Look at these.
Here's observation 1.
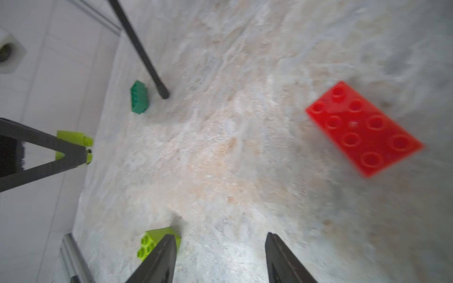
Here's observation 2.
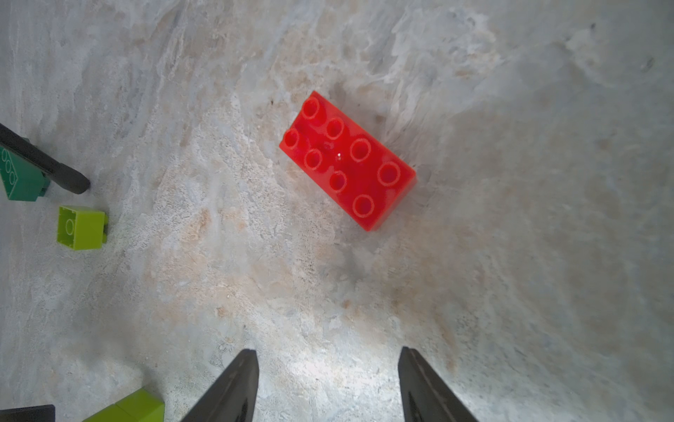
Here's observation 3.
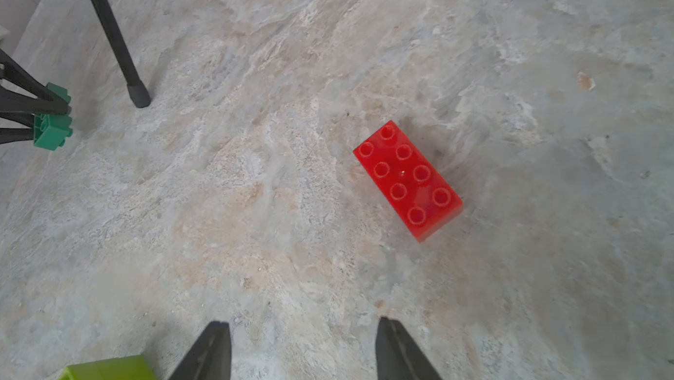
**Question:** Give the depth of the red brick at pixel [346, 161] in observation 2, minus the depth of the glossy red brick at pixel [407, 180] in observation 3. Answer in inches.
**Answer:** -3.2 inches

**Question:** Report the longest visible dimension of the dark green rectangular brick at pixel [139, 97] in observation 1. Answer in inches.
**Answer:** 2.8 inches

